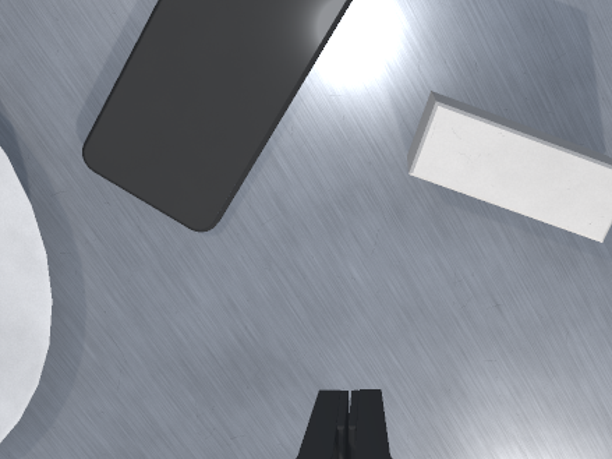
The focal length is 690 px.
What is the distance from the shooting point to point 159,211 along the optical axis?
0.333 meters

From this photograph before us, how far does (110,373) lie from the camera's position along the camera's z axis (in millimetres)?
363

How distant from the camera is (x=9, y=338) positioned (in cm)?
34.5

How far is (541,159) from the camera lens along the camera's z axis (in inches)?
10.37

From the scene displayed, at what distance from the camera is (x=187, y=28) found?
0.978ft

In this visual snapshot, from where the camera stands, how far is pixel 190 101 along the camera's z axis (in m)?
0.307

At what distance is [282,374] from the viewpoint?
13.85 inches

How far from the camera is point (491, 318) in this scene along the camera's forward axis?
0.329 m
